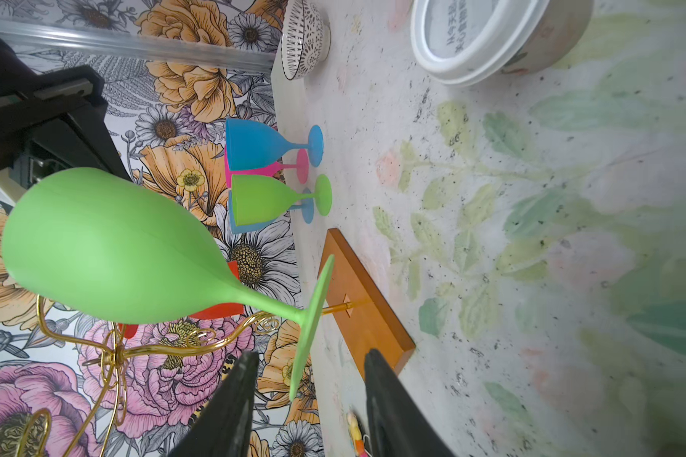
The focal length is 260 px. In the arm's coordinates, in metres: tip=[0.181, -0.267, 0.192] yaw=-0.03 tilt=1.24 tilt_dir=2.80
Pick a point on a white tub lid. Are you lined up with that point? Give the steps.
White tub lid: at (448, 40)
Where the gripper would land if lowered straight down: (586, 290)
Error right in the image ≈ -0.047 m
Error up in the image ≈ 0.138 m
Image right, in the arm's axes = (cos(yaw), sin(yaw)) = (cos(-0.03), sin(-0.03)) = (1.000, -0.030)
Image up, in the arm's axes = (-sin(yaw), cos(yaw)) = (0.030, 1.000)
Move = error right × image right + error up × image up = -0.047 × (1.000, -0.030) + 0.138 × (0.030, 1.000) = (-0.043, 0.139) m
New position = tip + move = (0.181, -0.267) + (-0.043, 0.139) = (0.138, -0.128) m
Distance to move = √((-0.043)² + 0.139²) = 0.145 m
Lined up (within 0.02 m)? 0.145 ≥ 0.02, so no
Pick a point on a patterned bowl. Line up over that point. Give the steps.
Patterned bowl: at (306, 34)
Where the gripper would land if lowered straight down: (586, 290)
Error right in the image ≈ -0.308 m
Error up in the image ≈ 0.252 m
Image right, in the arm's axes = (cos(yaw), sin(yaw)) = (cos(-0.03), sin(-0.03)) = (1.000, -0.030)
Image up, in the arm's axes = (-sin(yaw), cos(yaw)) = (0.030, 1.000)
Move = error right × image right + error up × image up = -0.308 × (1.000, -0.030) + 0.252 × (0.030, 1.000) = (-0.300, 0.261) m
New position = tip + move = (0.181, -0.267) + (-0.300, 0.261) = (-0.119, -0.006) m
Distance to move = √((-0.300)² + 0.261²) = 0.398 m
Lined up to begin with (within 0.02 m)? 0.398 ≥ 0.02, so no
